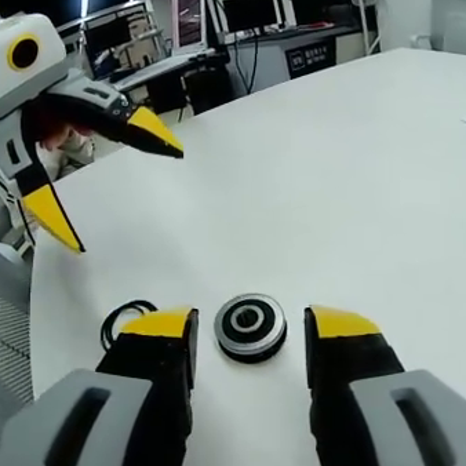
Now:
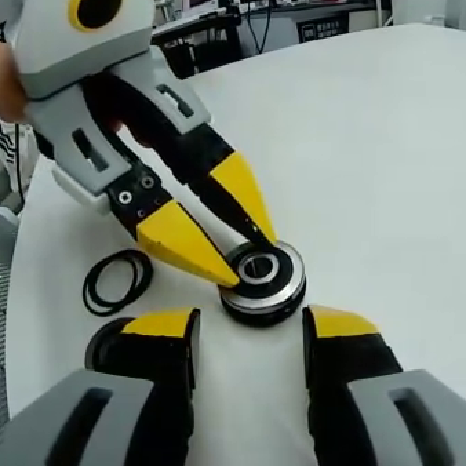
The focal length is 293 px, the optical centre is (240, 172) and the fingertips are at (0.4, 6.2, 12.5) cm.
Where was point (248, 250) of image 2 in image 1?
[239, 303]
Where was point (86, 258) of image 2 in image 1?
[100, 303]
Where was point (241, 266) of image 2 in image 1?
[233, 317]
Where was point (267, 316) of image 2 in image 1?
[257, 355]
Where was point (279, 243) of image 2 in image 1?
[265, 297]
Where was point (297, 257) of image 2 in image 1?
[279, 308]
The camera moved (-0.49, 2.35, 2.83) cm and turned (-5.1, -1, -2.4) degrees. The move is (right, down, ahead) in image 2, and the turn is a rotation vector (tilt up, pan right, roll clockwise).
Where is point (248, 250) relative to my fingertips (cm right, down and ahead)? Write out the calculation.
Same point in image 1: (239, 303)
Lens distortion: too large to triangulate
Depth ≈ 13.9 cm
Right of the camera = (x - centre x) * depth / focal length = (248 - 240) * 13.9 / 293 = 0.4 cm
Down from the camera = (y - centre y) * depth / focal length = (250 - 172) * 13.9 / 293 = 3.7 cm
Offset = (right, down, depth) - fingertips = (0.4, 3.7, 13.9) - (0.4, 6.2, 12.5) = (0.0, -2.5, 1.4) cm
If I closed now, would that point be between the fingertips? no
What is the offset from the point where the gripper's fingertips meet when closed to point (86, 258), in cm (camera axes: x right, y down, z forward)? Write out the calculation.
Same point in image 1: (100, 303)
Lens distortion: too large to triangulate
Depth ≈ 18.2 cm
Right of the camera ≈ -11.0 cm
Down from the camera ≈ 6.2 cm
Offset = (right, down, depth) - fingertips = (-11.0, 6.2, 18.2) - (0.4, 6.2, 12.5) = (-11.4, 0.0, 5.7) cm
If I closed now, would that point be between the fingertips? no
